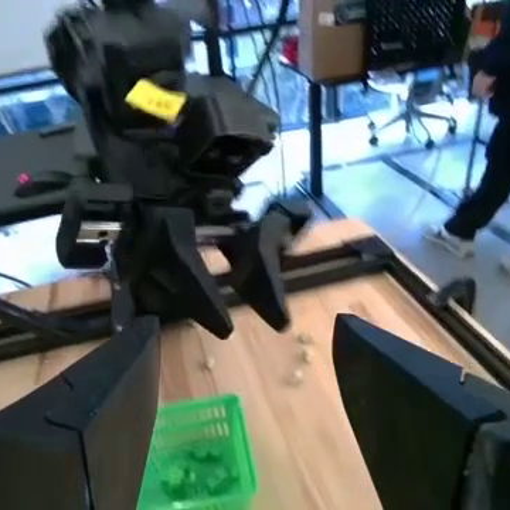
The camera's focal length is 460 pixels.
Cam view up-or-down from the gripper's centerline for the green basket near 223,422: down
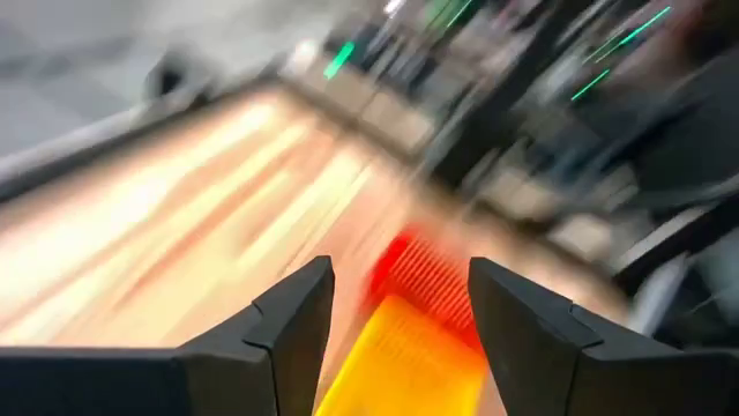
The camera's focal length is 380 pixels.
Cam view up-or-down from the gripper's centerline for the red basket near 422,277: down
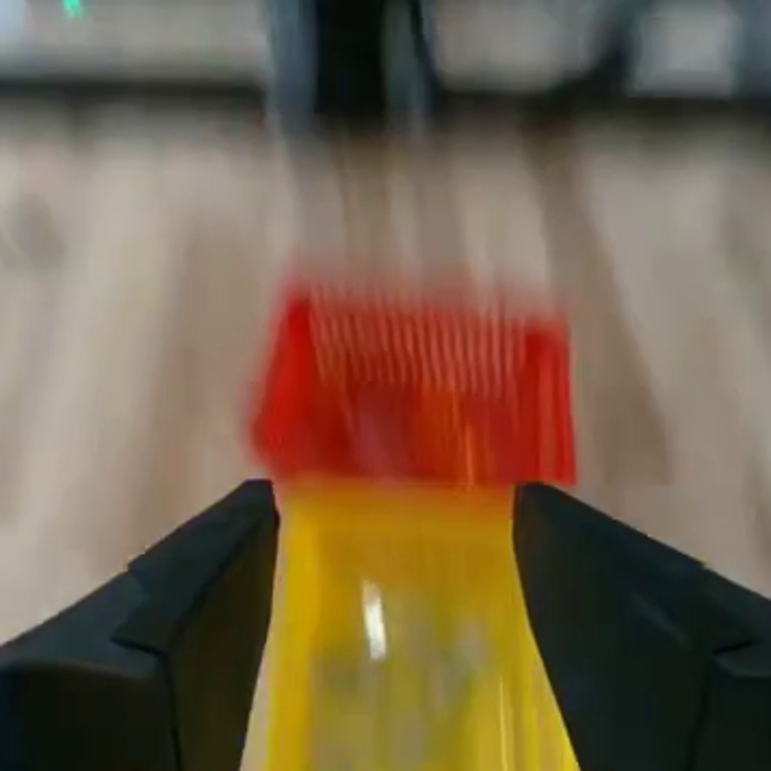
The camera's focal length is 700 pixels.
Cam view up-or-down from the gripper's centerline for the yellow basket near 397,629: down
